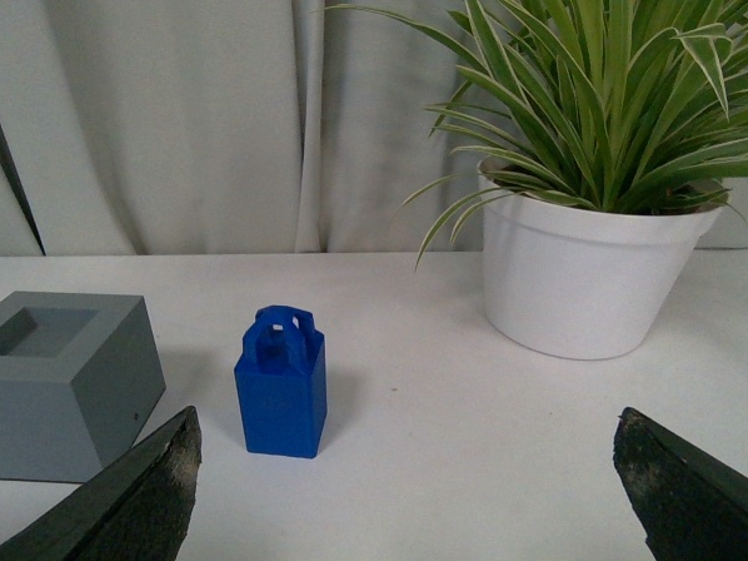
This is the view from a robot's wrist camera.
gripper-frame offset to the striped-leaf plant: Right 162 mm, then up 22 mm, then forward 288 mm.
claw tip to the white pot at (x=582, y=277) distance: 309 mm.
